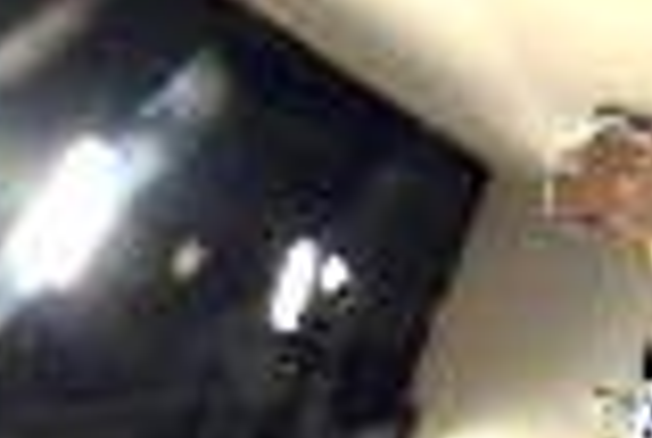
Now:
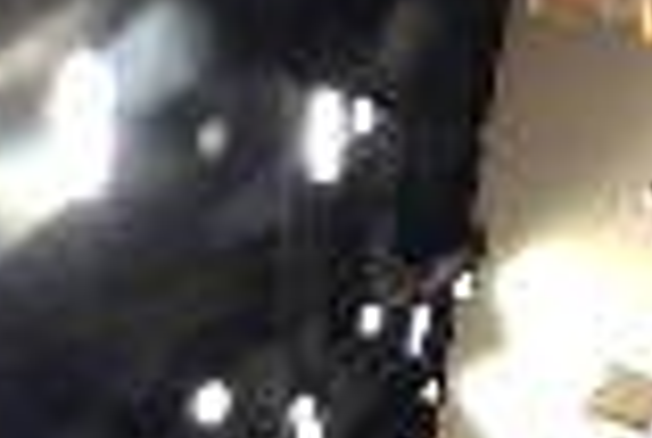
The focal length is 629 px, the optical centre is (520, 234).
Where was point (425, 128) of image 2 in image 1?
[382, 300]
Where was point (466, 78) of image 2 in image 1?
[428, 261]
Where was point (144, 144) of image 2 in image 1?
[118, 247]
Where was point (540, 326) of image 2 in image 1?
out of view
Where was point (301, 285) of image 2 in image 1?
[231, 424]
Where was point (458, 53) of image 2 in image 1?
[425, 235]
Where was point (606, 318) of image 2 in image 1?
out of view
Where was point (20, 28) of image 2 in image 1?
[35, 95]
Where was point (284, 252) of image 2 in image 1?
[222, 389]
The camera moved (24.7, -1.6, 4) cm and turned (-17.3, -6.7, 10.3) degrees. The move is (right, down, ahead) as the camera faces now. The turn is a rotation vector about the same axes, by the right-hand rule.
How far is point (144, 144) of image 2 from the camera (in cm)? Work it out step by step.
Same point in image 1: (118, 247)
Lens distortion: too large to triangulate
Depth ≈ 310.6 cm
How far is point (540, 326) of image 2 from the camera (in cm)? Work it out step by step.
Same point in image 1: out of view, so can't triangulate
Depth ≈ 601.4 cm
